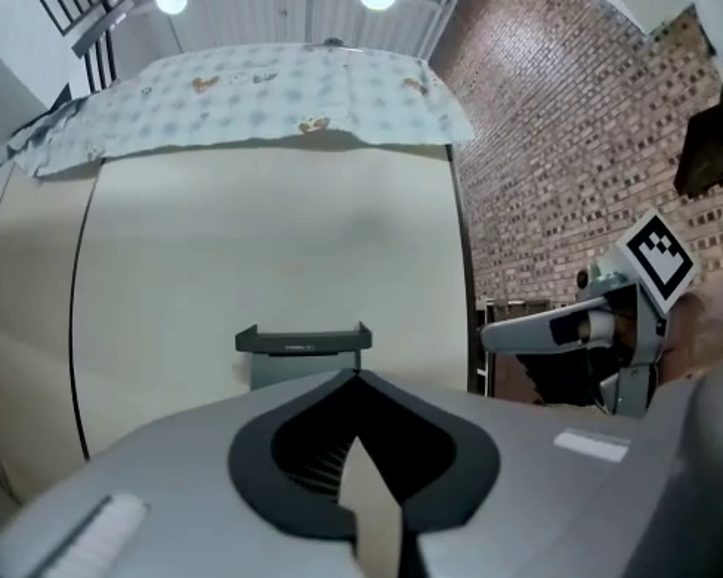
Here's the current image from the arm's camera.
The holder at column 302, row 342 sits 11 inches from the camera.
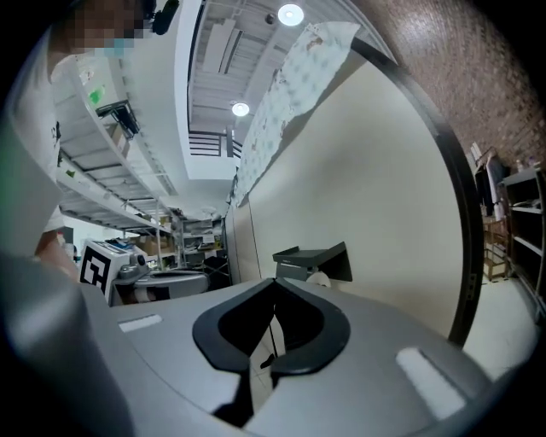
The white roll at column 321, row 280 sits 10 inches from the camera.
